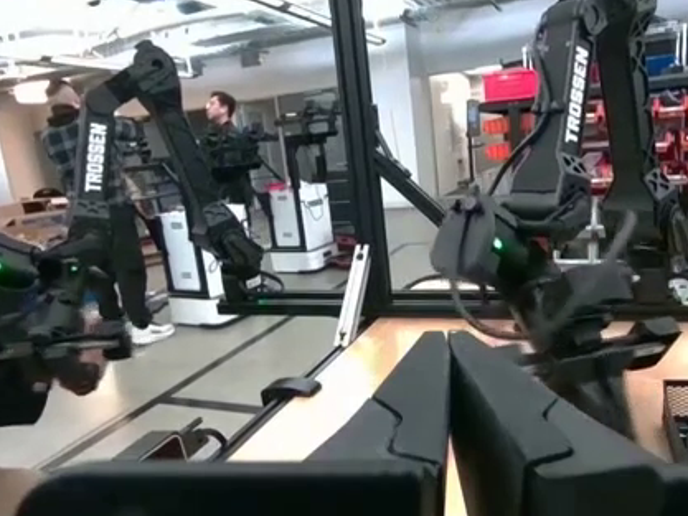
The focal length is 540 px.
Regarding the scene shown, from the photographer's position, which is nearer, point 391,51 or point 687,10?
point 687,10

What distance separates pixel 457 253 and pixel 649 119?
1.050 ft

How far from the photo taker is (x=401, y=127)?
4.896 meters

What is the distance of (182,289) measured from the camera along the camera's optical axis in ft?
11.912

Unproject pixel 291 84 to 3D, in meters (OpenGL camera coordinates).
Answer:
(-0.465, 1.568, -4.864)

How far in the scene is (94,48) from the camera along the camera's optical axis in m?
4.879

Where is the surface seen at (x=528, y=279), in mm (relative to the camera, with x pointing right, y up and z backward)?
(163, -19, -454)

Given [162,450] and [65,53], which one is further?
[65,53]

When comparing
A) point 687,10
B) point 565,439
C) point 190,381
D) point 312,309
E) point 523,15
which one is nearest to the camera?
point 565,439

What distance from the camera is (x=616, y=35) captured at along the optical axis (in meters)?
0.528

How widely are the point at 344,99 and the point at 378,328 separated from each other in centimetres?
31.3

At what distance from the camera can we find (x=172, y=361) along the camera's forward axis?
10.464 feet

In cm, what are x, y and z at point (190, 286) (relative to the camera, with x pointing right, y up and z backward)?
(-100.3, -18.6, -360.9)

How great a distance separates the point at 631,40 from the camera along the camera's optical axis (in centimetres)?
52.5

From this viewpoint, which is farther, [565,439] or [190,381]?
[190,381]

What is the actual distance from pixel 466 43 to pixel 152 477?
5156 mm

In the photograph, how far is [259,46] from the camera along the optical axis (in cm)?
485.3

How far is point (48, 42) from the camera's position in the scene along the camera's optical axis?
4.808m

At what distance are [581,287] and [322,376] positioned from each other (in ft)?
1.023

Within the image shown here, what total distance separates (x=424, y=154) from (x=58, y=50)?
3342 millimetres

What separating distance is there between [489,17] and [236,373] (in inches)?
147.43

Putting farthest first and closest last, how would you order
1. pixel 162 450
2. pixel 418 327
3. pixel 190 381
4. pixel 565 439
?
pixel 190 381
pixel 418 327
pixel 162 450
pixel 565 439

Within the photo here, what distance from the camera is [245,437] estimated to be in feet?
1.608
